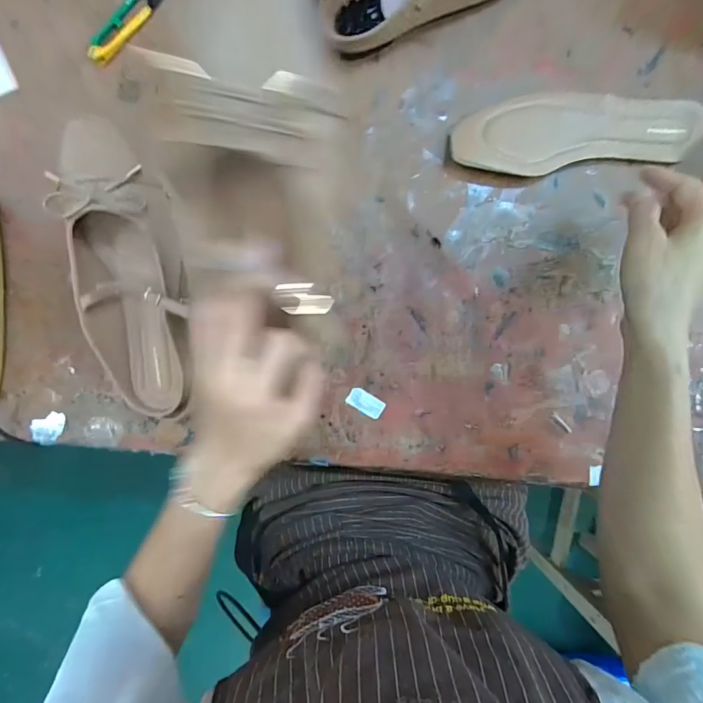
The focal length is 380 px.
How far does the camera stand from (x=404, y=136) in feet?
1.273

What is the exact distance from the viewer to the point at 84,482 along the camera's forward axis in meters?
1.281

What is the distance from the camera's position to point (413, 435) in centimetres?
40.8

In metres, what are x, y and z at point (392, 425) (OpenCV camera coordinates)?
(0.044, 0.081, 0.408)

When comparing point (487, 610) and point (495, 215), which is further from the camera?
point (495, 215)

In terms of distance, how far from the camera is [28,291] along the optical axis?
38.7 cm

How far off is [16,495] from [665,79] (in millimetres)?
1740

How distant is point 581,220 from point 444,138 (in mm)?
163

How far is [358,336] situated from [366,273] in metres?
0.065

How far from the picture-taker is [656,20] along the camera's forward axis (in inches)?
15.62

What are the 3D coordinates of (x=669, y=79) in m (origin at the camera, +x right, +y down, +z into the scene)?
(0.308, -0.261, 0.398)

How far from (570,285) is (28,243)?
559 millimetres

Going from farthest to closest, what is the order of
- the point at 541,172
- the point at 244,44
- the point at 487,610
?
1. the point at 541,172
2. the point at 244,44
3. the point at 487,610

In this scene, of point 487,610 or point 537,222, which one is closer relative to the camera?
point 487,610

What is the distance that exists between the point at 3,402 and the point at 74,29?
36.8 centimetres

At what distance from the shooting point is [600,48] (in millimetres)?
393

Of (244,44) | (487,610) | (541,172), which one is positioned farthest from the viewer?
(541,172)

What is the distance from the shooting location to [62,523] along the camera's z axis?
4.076 feet

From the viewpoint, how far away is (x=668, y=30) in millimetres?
399

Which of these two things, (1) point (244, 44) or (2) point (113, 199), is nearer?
(2) point (113, 199)

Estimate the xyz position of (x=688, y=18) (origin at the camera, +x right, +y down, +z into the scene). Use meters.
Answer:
(0.322, -0.317, 0.399)

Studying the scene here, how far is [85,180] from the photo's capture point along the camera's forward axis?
0.289m

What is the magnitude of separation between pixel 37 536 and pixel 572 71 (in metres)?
1.751
